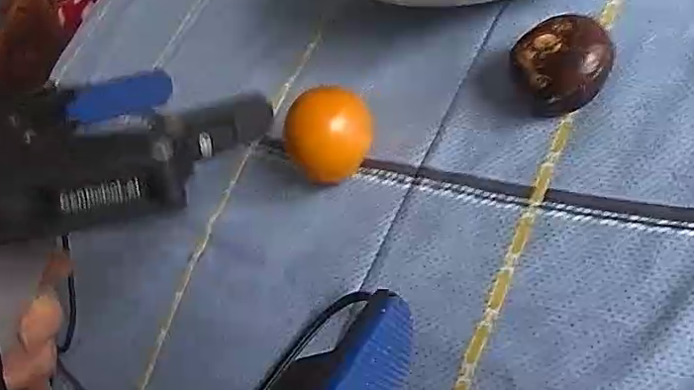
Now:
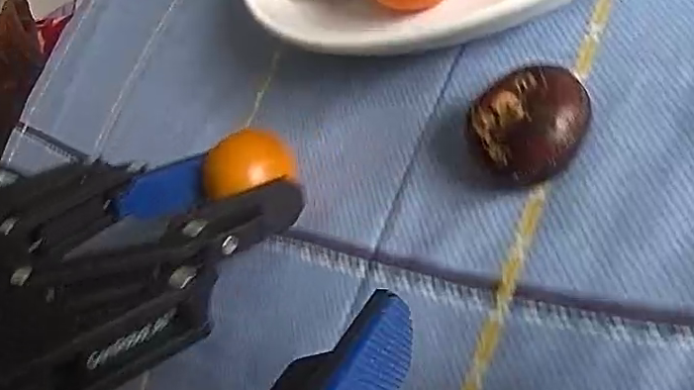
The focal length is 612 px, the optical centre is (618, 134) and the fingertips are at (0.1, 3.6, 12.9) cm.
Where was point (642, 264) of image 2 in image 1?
[655, 173]
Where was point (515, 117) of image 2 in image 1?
[553, 51]
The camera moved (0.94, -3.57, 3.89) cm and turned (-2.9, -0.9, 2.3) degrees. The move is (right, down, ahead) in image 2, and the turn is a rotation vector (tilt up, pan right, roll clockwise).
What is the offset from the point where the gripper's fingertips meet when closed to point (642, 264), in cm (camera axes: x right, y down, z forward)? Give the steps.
In image 1: (655, 173)
Lens distortion: small
Without the rotation = (655, 173) rotated by (2.9, 0.9, -2.3) degrees = (665, 140)
Parallax in y = 140 - 264 = -124 px
Pixels from centre = 140 - 134 = 6 px
Depth = (focal length · move down - pixels from centre · move ahead) / parallax = (612 · (-3.57) - 6 · 3.89) / (-124) = (-2184.84 - 23.34) / (-124) = -2208.18 / (-124) = 17.8 cm
Right of the camera = (x - centre x) · depth / focal length = (642 - 618) · 17.8 / 612 = 0.7 cm
Down from the camera = (y - centre y) · depth / focal length = (264 - 134) · 17.8 / 612 = 3.8 cm
Offset = (right, down, depth) - fingertips = (0.7, 3.8, 17.8) - (0.1, 3.6, 12.9) = (0.6, 0.2, 4.9) cm
If I closed now, would that point be between the fingertips? no
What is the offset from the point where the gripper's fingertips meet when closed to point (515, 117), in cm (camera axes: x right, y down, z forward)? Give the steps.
In image 1: (553, 51)
Lens distortion: small
Without the rotation = (553, 51) rotated by (2.9, 0.9, -2.3) degrees = (558, 22)
Parallax in y = 22 - 117 = -95 px
Pixels from centre = 22 - 134 = -112 px
Depth = (focal length · move down - pixels from centre · move ahead) / parallax = (612 · (-3.57) - (-112) · 3.89) / (-95) = (-2184.84 - (-435.68)) / (-95) = -1749.16 / (-95) = 18.4 cm
Right of the camera = (x - centre x) · depth / focal length = (515 - 618) · 18.4 / 612 = -3.1 cm
Down from the camera = (y - centre y) · depth / focal length = (117 - 134) · 18.4 / 612 = -0.5 cm
Offset = (right, down, depth) - fingertips = (-3.1, -0.5, 18.4) - (0.1, 3.6, 12.9) = (-3.2, -4.1, 5.5) cm
If I closed now, would that point be between the fingertips? no
